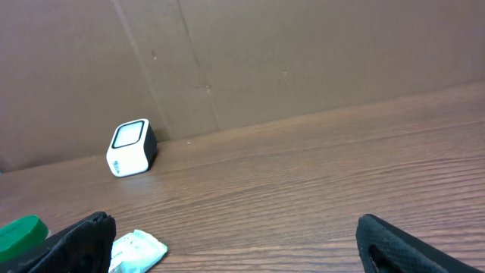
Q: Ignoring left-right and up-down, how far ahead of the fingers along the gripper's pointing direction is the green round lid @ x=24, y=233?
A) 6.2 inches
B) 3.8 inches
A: A) 6.2 inches
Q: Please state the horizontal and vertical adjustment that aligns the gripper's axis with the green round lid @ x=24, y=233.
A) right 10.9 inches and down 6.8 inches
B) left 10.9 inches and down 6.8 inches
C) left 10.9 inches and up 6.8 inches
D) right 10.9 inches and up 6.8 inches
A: B) left 10.9 inches and down 6.8 inches
